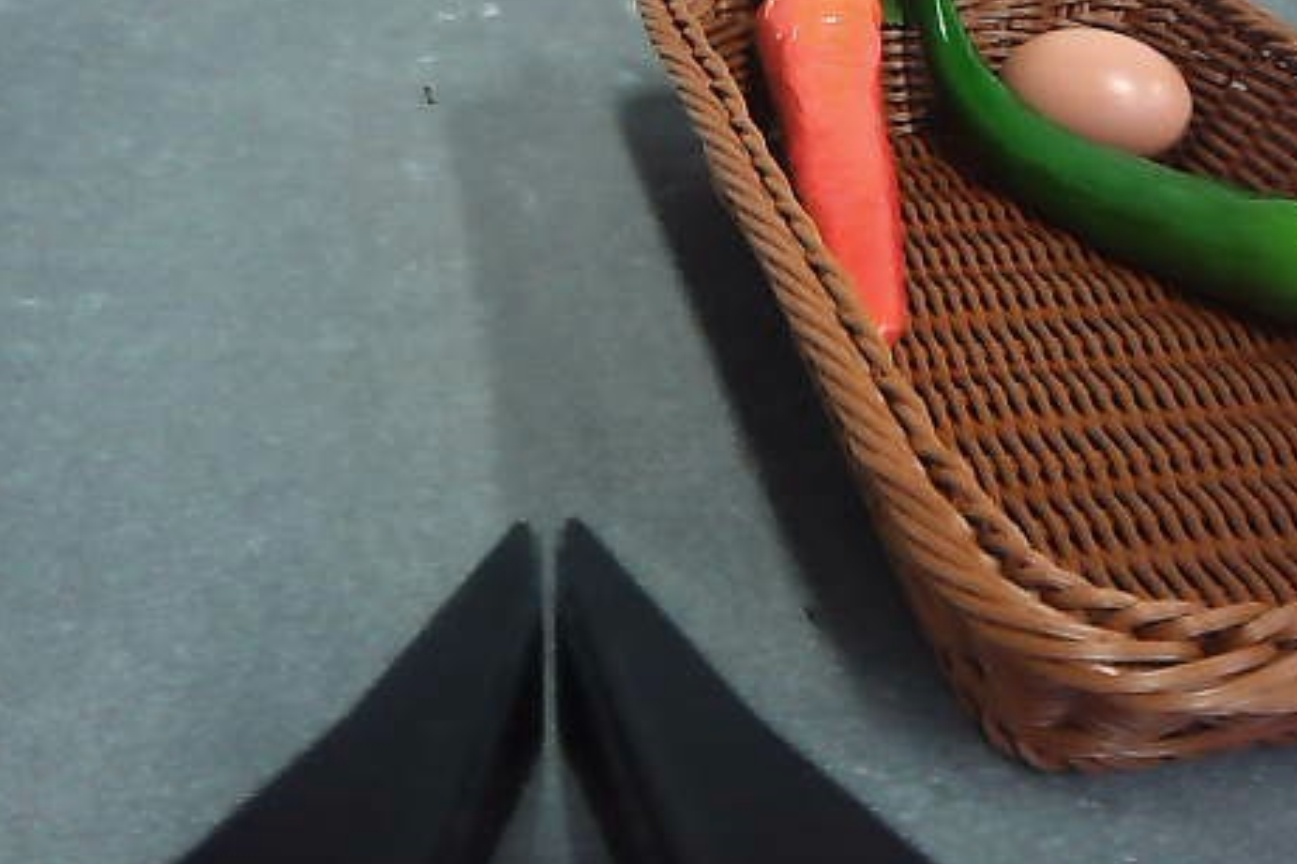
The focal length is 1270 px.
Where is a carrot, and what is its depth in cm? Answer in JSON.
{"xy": [820, 15], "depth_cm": 38.9}
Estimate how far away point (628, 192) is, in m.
0.422
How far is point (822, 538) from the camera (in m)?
0.293
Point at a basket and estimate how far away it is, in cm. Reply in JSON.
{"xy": [1152, 502], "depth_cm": 29.1}
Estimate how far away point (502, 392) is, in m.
0.333
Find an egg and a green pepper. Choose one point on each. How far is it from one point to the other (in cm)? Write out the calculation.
Egg: at (1095, 80), depth ≈ 40.3 cm
Green pepper: at (1281, 260), depth ≈ 32.7 cm
Offset in the image plane ≈ 5.8 cm
Depth offset = 40.3 - 32.7 = 7.6 cm
Straight-line distance = √(offset in the image plane² + depth offset²) = √(5.8² + 7.6²) = 9.6 cm
